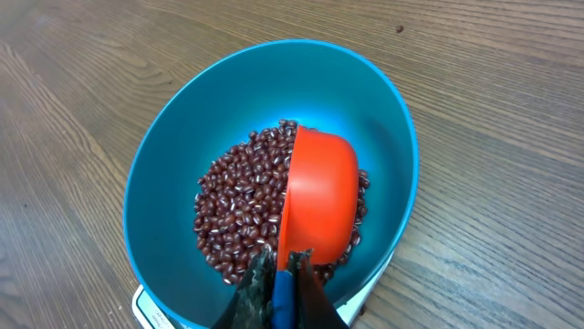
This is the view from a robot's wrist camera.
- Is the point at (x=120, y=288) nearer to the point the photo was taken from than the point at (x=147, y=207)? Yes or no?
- No.
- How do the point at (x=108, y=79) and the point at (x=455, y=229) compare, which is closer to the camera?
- The point at (x=455, y=229).
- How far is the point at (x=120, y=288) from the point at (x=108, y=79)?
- 0.305m.
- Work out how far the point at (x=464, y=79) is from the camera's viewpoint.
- 0.252m.
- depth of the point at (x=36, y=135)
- 0.426m.
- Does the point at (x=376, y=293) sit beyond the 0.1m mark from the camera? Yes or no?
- Yes.
